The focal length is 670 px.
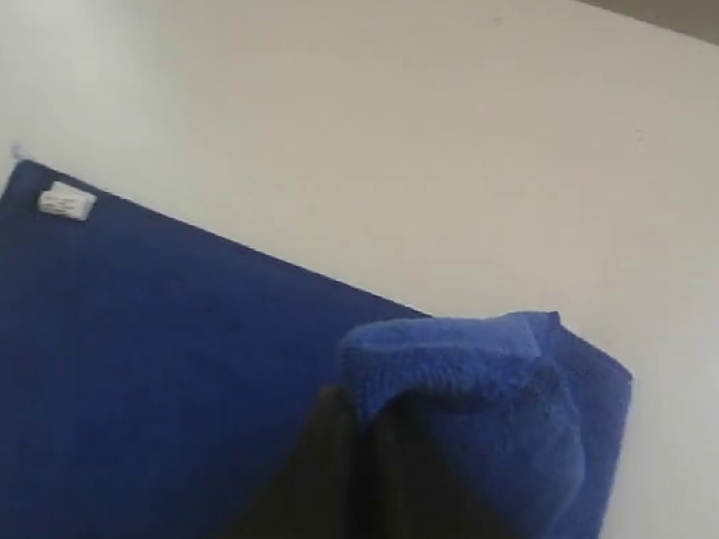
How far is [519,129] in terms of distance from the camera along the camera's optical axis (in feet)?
1.426

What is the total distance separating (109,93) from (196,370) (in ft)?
0.664

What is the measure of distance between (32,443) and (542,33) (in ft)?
1.328

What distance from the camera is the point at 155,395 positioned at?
1.173 feet

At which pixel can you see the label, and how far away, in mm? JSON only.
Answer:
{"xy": [66, 205], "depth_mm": 408}

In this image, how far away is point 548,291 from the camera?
38.7 cm

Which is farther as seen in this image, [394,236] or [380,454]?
[394,236]

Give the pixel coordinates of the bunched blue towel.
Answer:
(471, 375)

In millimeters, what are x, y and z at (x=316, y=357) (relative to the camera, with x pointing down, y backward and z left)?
(48, -367, 23)

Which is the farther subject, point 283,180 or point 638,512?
point 283,180

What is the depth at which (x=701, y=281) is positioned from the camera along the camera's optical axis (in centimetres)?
39.0

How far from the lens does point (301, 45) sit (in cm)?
46.4

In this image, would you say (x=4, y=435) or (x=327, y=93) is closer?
(x=4, y=435)

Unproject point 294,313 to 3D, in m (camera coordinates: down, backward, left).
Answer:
(0.025, -0.378, 0.036)

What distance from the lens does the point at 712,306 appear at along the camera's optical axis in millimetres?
383

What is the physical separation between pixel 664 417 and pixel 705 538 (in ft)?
0.194

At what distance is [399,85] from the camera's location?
450 mm

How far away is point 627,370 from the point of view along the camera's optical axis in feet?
1.202
